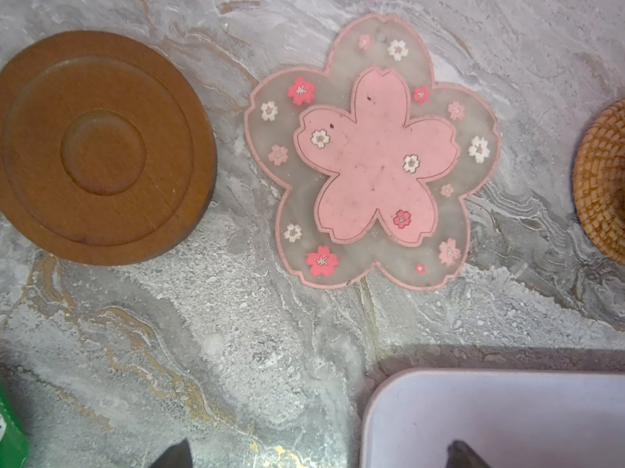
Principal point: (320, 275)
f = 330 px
Q: Express the brown disc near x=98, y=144's location in a fingertip-centered frame whose axes match the camera (x forward, y left, z up). Units: centimeters.
A: (7.2, 11.3, 11.3)
